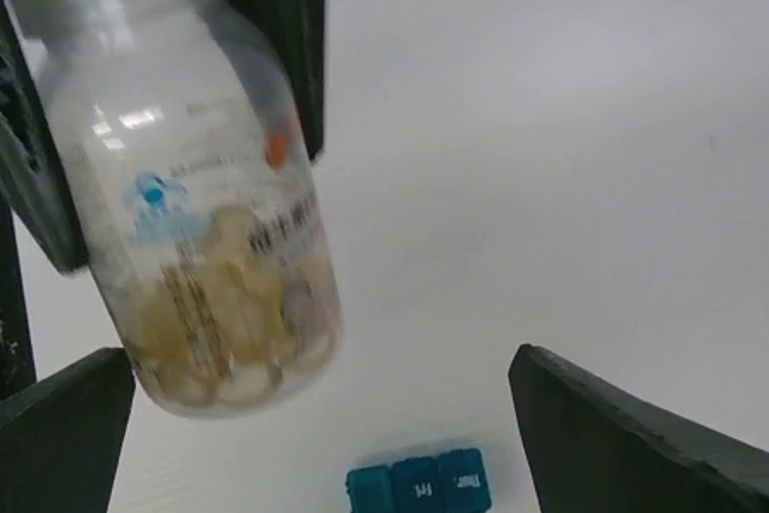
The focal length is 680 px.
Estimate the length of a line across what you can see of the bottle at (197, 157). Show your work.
Real span ≈ 4.5 cm
Opposite edges: (75, 196), (298, 127)
Apparent span = sqrt((298 - 75)^2 + (196 - 127)^2) = 233 px
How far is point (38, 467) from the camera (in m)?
0.102
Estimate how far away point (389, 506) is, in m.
0.412
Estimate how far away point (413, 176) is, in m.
0.498
